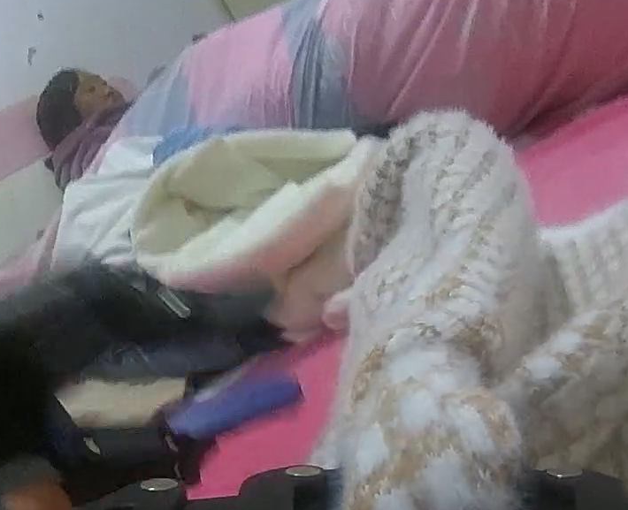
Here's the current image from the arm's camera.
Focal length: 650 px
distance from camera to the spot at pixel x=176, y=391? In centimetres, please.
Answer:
67.8 centimetres
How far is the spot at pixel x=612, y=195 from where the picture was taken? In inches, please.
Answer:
20.5 inches
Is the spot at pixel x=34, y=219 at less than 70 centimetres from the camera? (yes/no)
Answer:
no
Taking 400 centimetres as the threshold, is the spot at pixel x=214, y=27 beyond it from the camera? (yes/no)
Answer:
no
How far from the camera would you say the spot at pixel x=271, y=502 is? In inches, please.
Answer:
3.5 inches
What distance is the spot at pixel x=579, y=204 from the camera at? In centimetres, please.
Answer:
54.8 centimetres
